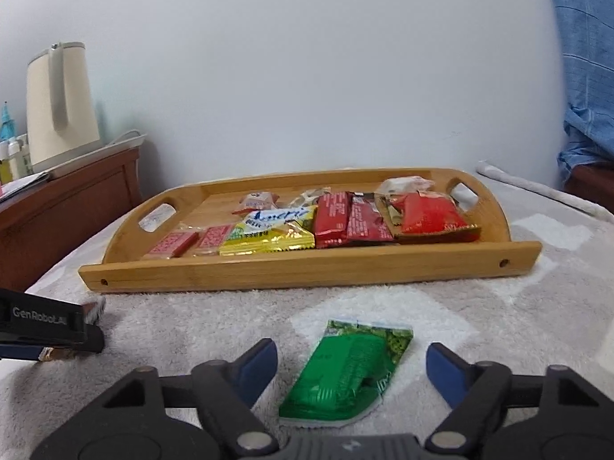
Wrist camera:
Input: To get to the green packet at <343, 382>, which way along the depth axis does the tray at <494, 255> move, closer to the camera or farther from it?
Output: closer
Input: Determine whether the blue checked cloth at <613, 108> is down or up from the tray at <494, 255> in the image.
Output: up
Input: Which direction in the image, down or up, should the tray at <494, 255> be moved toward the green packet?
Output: down
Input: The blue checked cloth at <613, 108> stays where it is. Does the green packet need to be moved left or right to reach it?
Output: right
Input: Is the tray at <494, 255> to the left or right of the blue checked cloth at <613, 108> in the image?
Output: left
